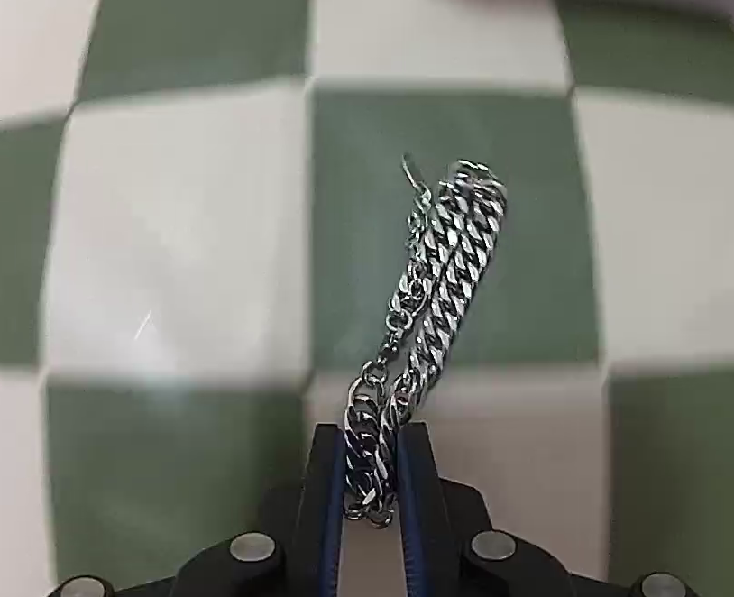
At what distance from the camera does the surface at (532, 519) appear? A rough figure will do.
~5 inches
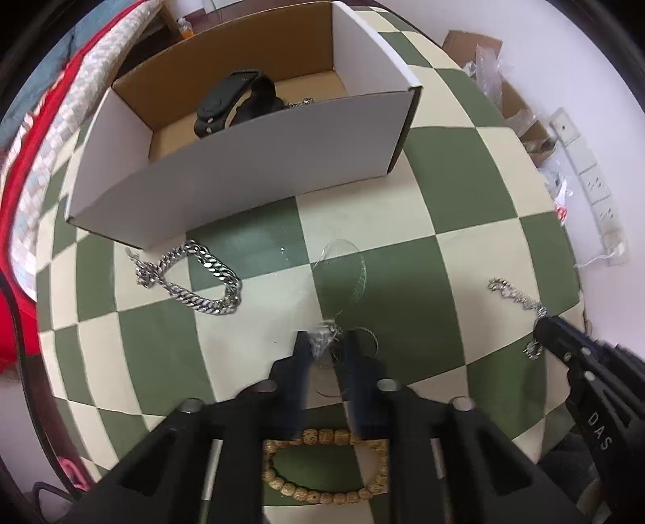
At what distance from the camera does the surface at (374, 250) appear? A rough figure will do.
~5 inches
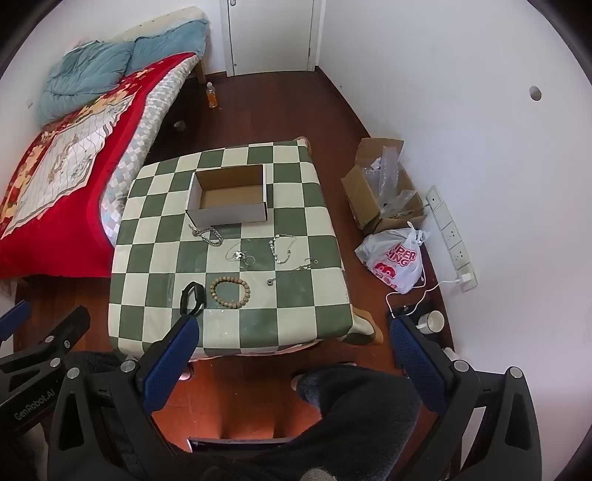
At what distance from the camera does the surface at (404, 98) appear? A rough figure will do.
~32 inches
